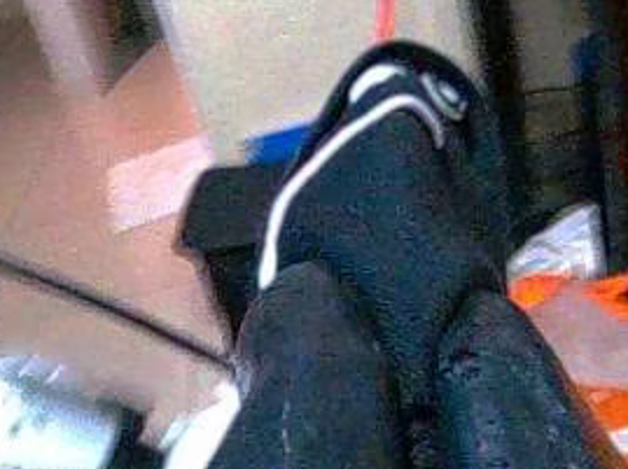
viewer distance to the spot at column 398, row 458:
7 centimeters.
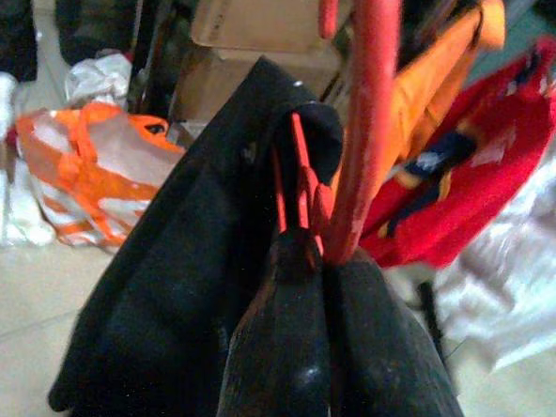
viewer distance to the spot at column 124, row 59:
101 centimeters.
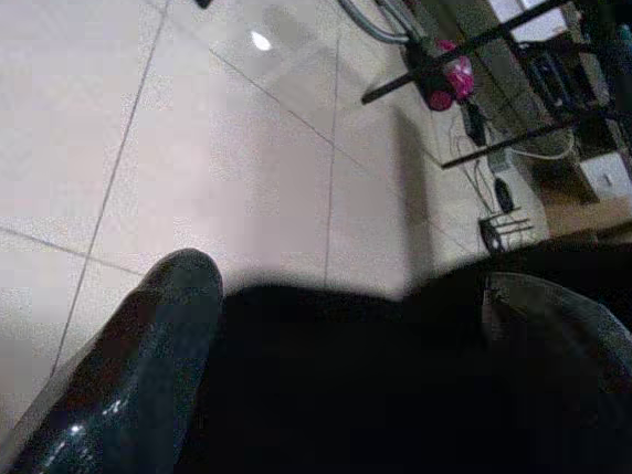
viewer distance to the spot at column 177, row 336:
7 centimeters.
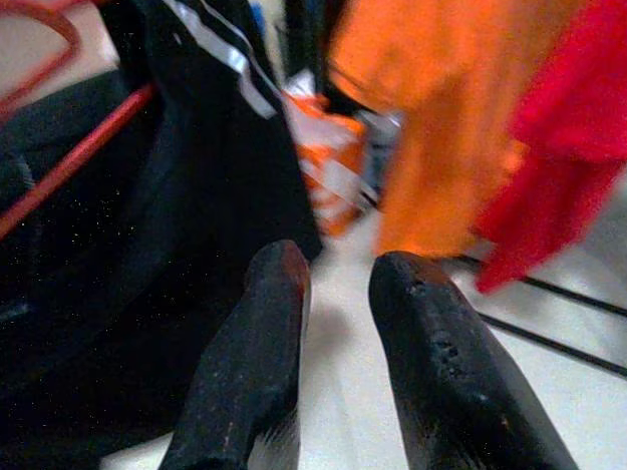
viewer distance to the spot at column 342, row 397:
76 centimeters.
